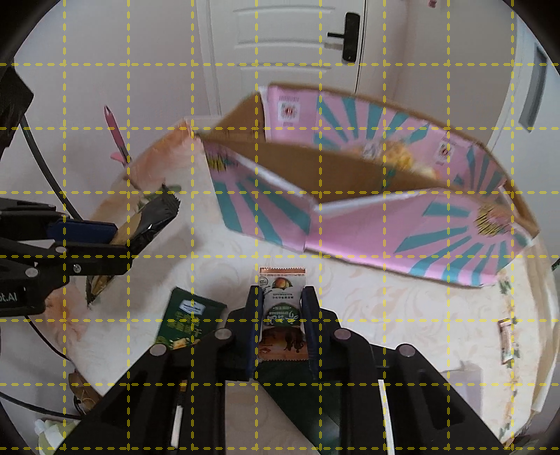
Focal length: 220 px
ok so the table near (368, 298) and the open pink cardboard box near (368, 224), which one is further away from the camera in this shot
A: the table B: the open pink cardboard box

A

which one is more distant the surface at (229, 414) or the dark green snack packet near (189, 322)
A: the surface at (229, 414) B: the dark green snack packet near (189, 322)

B

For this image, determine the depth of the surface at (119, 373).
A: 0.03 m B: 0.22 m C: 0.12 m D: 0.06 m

C

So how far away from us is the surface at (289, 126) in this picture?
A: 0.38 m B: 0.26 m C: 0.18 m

B

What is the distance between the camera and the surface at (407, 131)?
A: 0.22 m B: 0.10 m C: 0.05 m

A

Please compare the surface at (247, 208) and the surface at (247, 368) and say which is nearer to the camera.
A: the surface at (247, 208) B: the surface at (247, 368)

B

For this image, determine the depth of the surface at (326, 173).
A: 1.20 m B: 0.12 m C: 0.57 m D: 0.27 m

B

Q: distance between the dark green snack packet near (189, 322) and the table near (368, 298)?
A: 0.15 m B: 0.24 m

A

